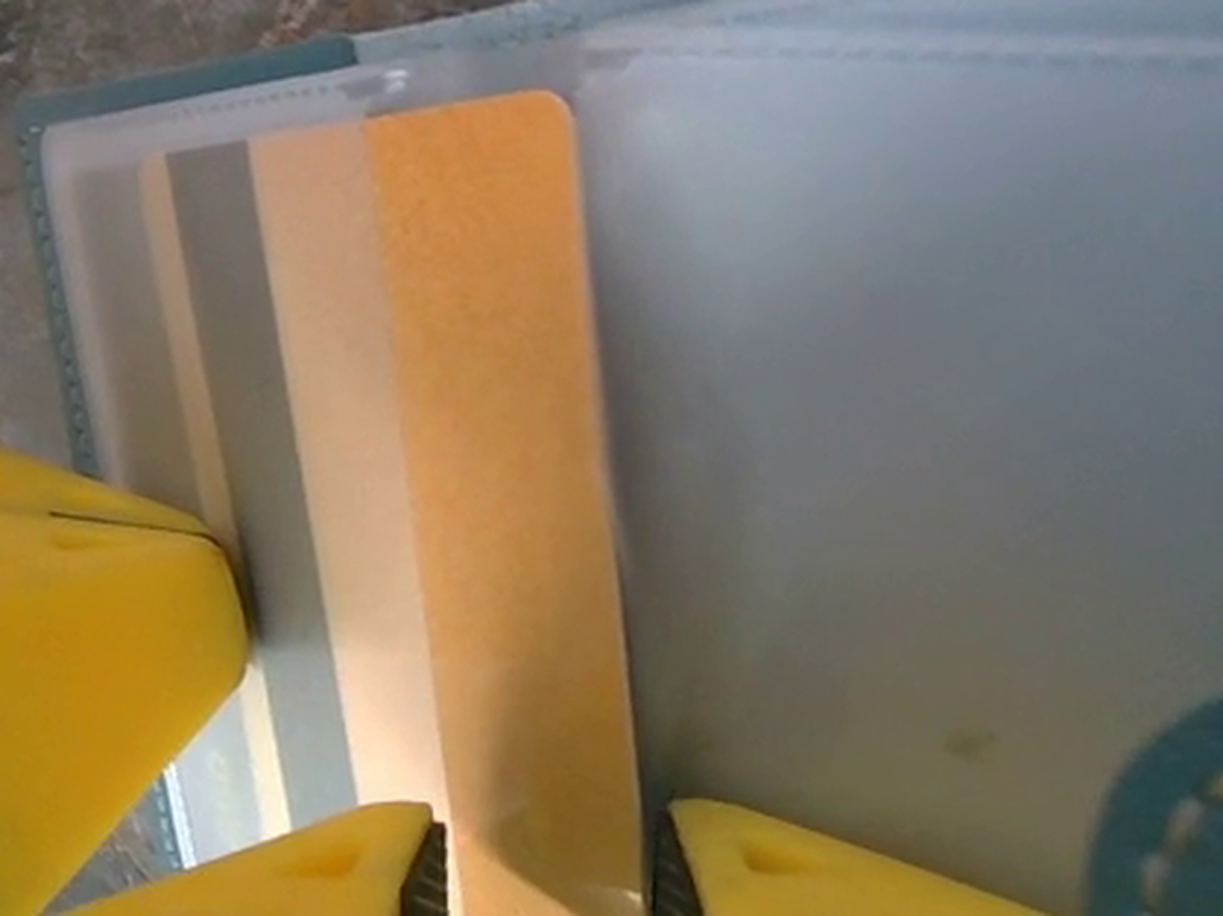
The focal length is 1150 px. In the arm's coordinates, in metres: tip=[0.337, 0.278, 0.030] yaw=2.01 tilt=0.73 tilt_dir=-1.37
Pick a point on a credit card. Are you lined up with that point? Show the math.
Credit card: at (481, 376)
Where the gripper would land if lowered straight down: (554, 849)
Offset right in the image ≈ -0.007 m
Offset up in the image ≈ 0.039 m
Image right, in the arm's axes = (cos(yaw), sin(yaw)) = (cos(2.01), sin(2.01)) = (-0.425, 0.905)
Image up, in the arm's axes = (-sin(yaw), cos(yaw)) = (-0.905, -0.425)
Move = offset right × image right + offset up × image up = -0.007 × (-0.425, 0.905) + 0.039 × (-0.905, -0.425) = (-0.032, -0.023) m
New position = tip + move = (0.337, 0.278) + (-0.032, -0.023) = (0.305, 0.255) m
Length of the move = √((-0.032)² + (-0.023)²) = 0.039 m
Lined up (within 0.02 m)? 0.039 ≥ 0.02, so no
